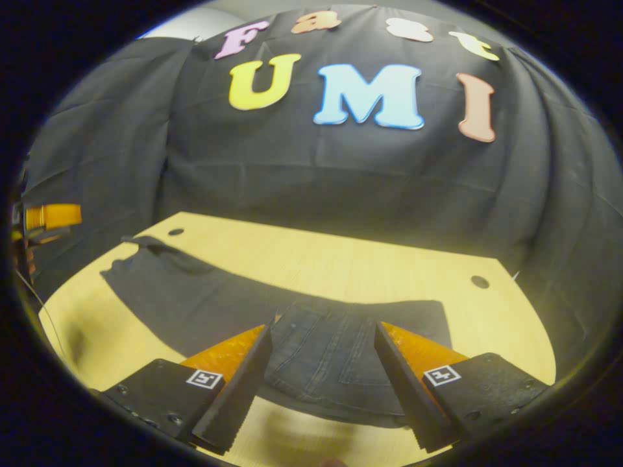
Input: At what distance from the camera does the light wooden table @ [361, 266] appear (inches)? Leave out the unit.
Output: 18
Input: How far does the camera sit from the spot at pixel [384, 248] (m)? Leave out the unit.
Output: 0.55
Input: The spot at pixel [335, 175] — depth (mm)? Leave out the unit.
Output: 657
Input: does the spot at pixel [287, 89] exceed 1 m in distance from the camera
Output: no
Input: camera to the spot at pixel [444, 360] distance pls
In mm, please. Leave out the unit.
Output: 74
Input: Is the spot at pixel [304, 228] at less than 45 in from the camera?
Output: yes
